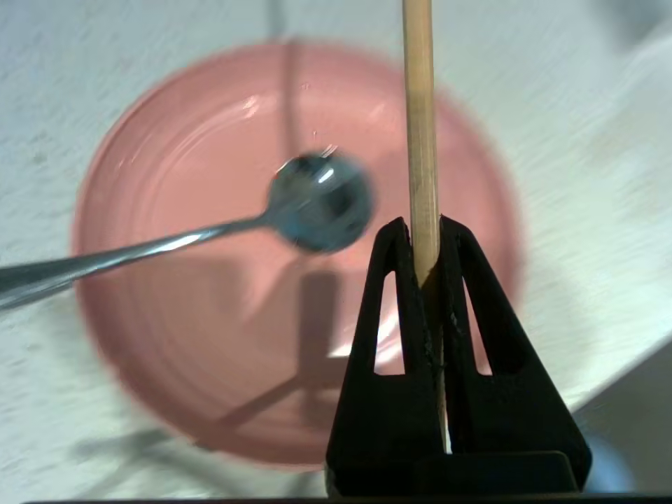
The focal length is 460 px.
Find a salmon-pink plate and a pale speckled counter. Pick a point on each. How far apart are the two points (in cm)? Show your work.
Salmon-pink plate: pixel (178, 336), depth: about 19.9 cm
Pale speckled counter: pixel (11, 105), depth: about 22.0 cm
Difference across the image: about 14.0 cm
Depth difference = 22.0 - 19.9 = 2.1 cm
Straight-line distance = sqrt(difference across the image^2 + depth difference^2) = sqrt(14.0^2 + 2.1^2) = 14.2 cm
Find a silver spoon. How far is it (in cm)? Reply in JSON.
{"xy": [150, 247], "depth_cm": 20.2}
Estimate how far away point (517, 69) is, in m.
0.270
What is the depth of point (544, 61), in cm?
27.5
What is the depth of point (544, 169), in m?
0.258
